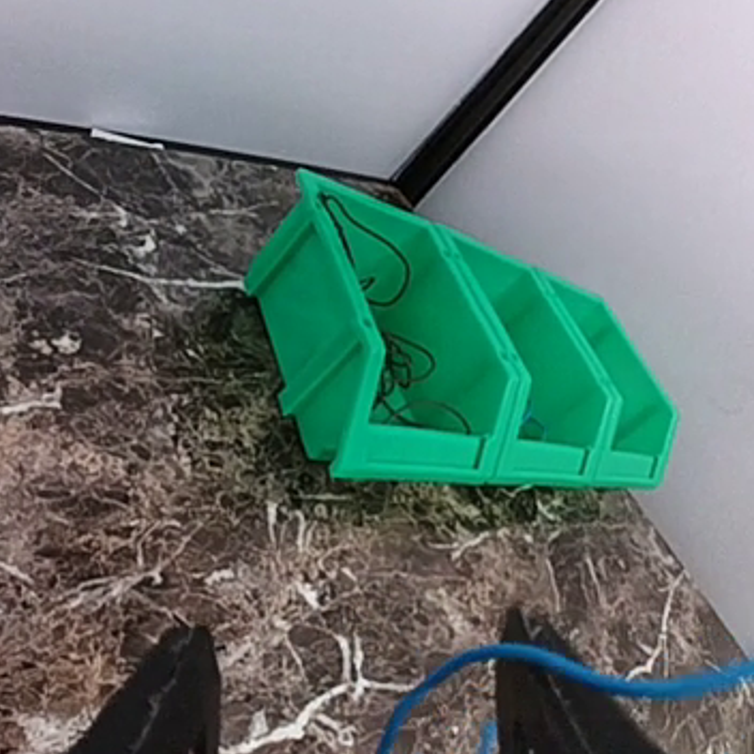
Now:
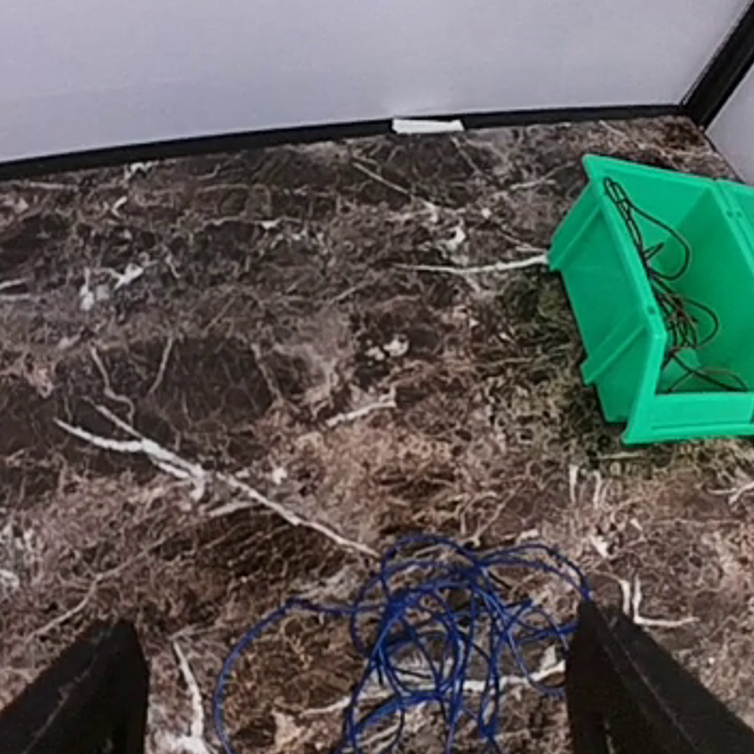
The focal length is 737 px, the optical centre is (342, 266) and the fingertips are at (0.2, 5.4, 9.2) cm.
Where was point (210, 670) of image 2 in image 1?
out of view
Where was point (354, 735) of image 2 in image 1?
out of view
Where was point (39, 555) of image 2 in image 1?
out of view
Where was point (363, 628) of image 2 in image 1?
[14, 674]
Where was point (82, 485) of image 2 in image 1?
out of view
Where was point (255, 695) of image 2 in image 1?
out of view
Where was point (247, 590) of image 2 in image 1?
out of view
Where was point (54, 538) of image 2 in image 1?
out of view
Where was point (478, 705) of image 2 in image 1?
out of view
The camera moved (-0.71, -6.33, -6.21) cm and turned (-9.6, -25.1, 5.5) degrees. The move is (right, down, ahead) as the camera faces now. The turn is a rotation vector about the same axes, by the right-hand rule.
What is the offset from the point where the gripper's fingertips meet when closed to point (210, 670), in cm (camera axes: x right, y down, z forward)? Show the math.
Same point in image 1: out of view, so can't triangulate
Depth: about 28.6 cm
Right of the camera: about -5.8 cm
Down from the camera: about 17.7 cm
From the fingertips = (right, down, depth) - fingertips = (-5.8, 17.7, 28.6) - (0.2, 5.4, 9.2) = (-6.0, 12.3, 19.4) cm
Would closing now pinch that exact spot? no
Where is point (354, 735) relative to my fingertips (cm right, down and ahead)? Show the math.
Same point in image 1: out of view, so can't triangulate
Depth: about 28.2 cm
Right of the camera: about 0.6 cm
Down from the camera: about 20.9 cm
From the fingertips = (right, down, depth) - fingertips = (0.6, 20.9, 28.2) - (0.2, 5.4, 9.2) = (0.4, 15.5, 19.0) cm
Would closing now pinch that exact spot? no
